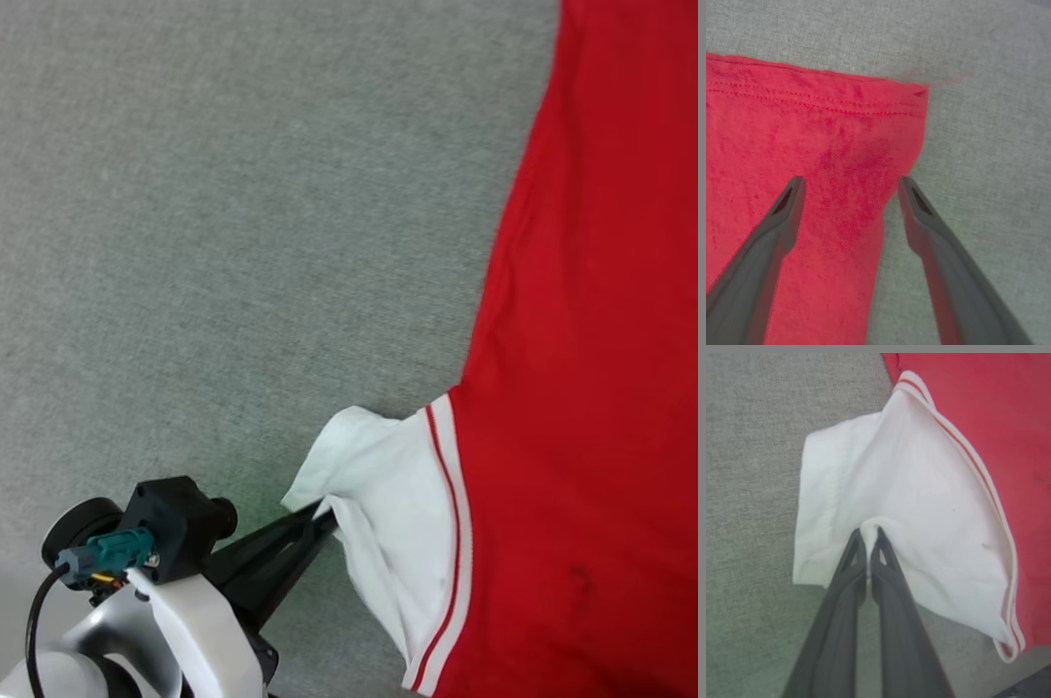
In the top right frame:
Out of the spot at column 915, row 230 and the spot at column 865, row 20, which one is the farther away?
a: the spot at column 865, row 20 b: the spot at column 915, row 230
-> a
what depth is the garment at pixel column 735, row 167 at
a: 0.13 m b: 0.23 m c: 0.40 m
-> a
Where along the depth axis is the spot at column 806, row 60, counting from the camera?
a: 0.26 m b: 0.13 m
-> b
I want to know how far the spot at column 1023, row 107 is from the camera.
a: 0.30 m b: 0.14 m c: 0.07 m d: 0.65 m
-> b
